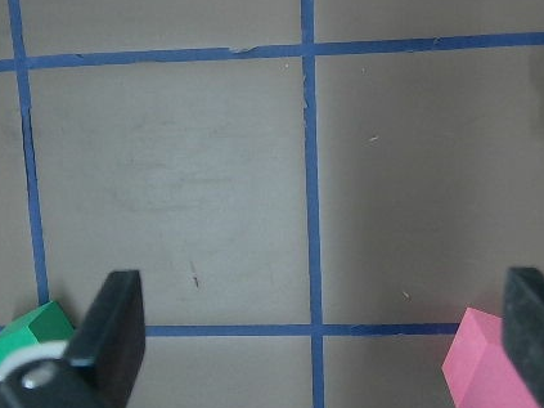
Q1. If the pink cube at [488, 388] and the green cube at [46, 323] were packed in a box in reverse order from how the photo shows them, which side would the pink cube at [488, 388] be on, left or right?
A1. left

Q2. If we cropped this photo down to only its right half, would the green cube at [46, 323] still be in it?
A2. no

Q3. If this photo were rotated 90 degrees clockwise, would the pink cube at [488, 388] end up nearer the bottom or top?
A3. bottom

